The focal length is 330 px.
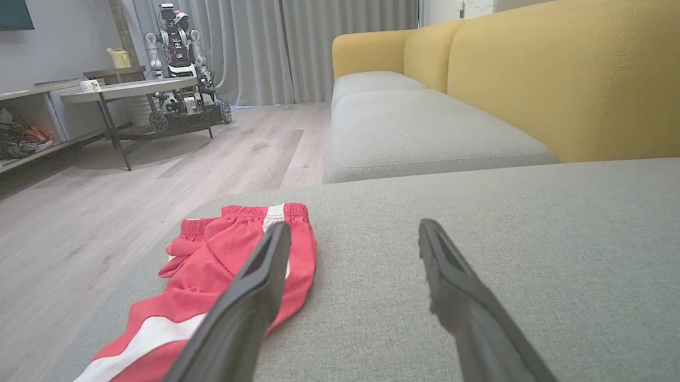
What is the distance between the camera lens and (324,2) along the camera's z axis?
340.8 cm

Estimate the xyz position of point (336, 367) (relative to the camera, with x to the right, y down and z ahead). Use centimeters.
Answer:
(-0.3, 13.7, 25.6)

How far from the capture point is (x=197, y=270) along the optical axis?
321mm

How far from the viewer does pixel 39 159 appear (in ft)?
7.918

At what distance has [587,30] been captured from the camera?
665 millimetres

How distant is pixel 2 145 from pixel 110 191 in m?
0.769

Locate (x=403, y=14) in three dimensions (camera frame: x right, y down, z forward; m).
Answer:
(0.694, -1.927, 3.443)

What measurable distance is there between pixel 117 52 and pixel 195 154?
1.331 m

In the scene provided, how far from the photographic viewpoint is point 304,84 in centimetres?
379.5

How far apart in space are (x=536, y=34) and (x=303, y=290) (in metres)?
0.944

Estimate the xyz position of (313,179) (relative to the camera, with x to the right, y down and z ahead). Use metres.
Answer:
(-0.135, -0.061, 1.650)

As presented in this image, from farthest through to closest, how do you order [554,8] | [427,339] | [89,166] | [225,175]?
1. [89,166]
2. [225,175]
3. [554,8]
4. [427,339]

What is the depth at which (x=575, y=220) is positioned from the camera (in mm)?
376

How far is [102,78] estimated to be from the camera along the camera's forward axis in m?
2.479

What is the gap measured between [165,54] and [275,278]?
310.6 cm

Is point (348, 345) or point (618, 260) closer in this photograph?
point (348, 345)

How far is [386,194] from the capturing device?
497 mm

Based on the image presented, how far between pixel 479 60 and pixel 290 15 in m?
2.857

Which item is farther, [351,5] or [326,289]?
[351,5]

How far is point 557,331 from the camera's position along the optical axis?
0.257m

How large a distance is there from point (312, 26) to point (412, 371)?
3828mm

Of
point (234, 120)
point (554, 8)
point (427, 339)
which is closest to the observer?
point (427, 339)

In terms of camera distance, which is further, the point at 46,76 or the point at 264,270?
the point at 46,76
